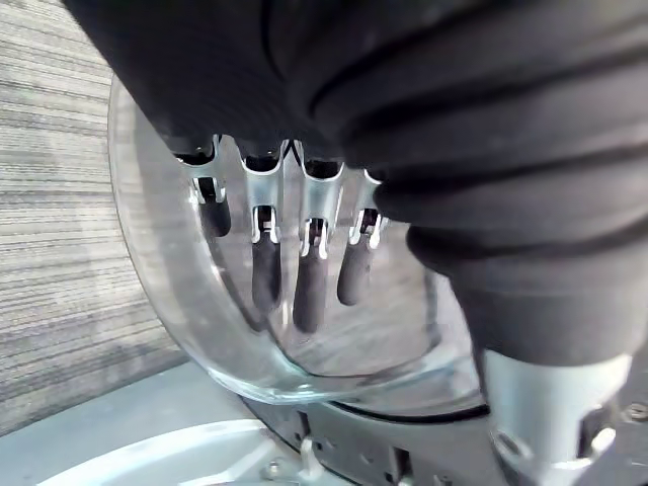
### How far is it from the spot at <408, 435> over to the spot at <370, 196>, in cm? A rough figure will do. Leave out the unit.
13

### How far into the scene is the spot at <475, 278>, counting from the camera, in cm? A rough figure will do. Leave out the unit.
6

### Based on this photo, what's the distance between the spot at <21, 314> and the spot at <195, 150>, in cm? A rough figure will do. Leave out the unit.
47

